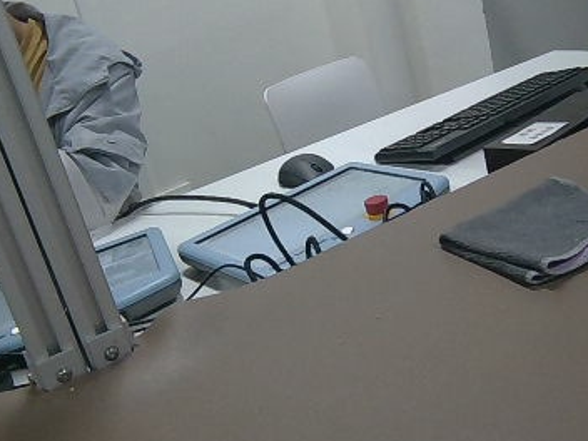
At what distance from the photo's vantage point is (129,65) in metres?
1.452

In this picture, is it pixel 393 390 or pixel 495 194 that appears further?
pixel 495 194

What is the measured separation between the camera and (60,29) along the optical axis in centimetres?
142.2

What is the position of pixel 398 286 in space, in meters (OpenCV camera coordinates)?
(0.076, 0.048, 0.562)

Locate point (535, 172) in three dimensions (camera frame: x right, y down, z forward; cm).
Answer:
(22.5, -4.4, 70.4)

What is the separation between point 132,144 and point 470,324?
943 millimetres

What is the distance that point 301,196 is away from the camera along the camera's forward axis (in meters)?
1.074

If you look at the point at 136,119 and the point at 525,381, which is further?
the point at 136,119

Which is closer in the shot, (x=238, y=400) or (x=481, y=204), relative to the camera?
(x=238, y=400)

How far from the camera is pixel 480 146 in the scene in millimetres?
1160

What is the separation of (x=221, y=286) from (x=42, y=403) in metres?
0.377

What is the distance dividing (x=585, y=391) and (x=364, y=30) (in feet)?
7.789

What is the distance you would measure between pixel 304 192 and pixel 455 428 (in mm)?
710

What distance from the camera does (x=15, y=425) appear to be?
0.526 metres

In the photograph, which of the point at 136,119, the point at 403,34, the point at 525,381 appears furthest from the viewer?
the point at 403,34

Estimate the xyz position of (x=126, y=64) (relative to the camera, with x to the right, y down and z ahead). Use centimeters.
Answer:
(-29.9, -28.1, 143.9)

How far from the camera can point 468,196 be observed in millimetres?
696

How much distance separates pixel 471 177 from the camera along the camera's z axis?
41.36 inches

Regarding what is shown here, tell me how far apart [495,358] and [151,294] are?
0.523 meters

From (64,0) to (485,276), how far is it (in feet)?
6.949

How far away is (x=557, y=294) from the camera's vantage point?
0.490 m

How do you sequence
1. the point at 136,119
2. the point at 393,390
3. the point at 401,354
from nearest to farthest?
the point at 393,390
the point at 401,354
the point at 136,119

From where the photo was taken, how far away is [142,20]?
2.478 m
